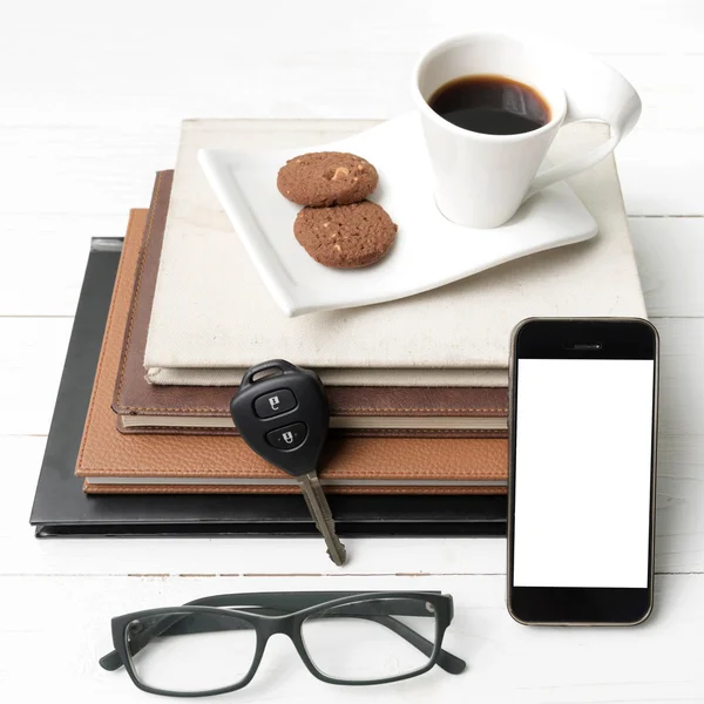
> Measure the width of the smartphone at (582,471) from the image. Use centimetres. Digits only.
5.9
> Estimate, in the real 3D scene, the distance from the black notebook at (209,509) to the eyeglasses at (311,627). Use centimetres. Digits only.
6.6
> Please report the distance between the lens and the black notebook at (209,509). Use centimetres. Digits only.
68.9
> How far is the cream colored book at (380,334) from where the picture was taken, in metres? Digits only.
0.661
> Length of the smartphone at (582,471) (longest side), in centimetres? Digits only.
12.4
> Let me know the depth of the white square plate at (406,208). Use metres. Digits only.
0.685
